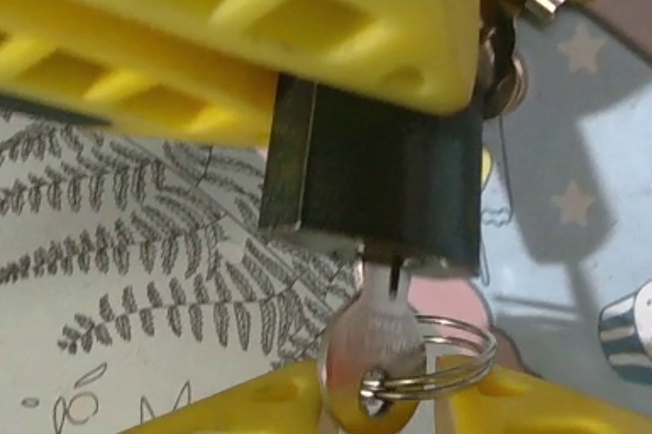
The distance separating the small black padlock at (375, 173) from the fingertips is 3.8 cm.
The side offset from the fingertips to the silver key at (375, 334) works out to 0.2 cm to the left.
